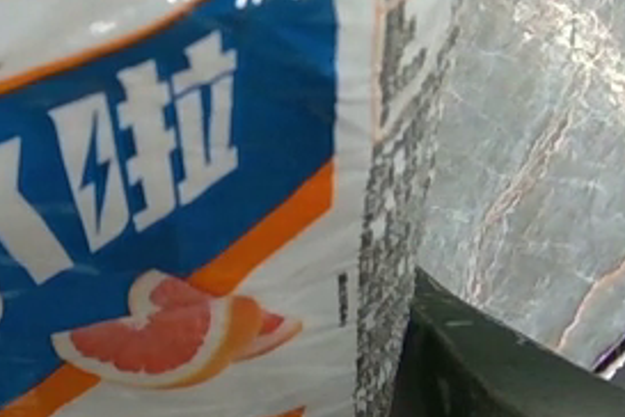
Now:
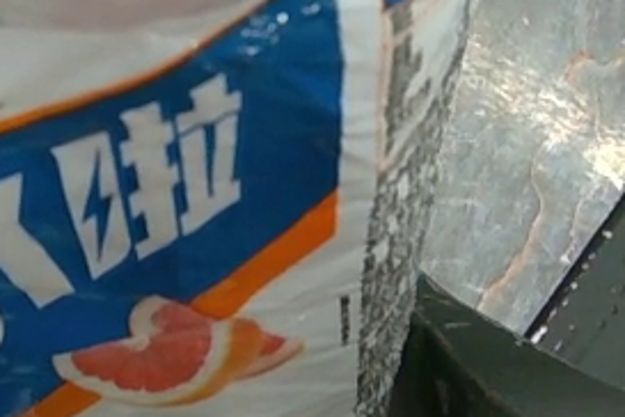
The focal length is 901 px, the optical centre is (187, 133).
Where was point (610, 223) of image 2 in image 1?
out of view
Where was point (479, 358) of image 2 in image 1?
on the gripper
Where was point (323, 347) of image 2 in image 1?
moved
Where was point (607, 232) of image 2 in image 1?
out of view
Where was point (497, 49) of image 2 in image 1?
out of view
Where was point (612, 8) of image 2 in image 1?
out of view
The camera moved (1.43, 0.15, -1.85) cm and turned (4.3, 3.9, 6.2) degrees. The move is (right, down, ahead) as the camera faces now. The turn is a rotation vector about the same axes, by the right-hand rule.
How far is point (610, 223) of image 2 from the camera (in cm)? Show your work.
In image 1: out of view, so can't triangulate
Estimated depth ≈ 31.4 cm
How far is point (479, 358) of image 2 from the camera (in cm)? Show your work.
In image 1: it moves with the camera, so can't triangulate
Estimated depth ≈ 9.3 cm
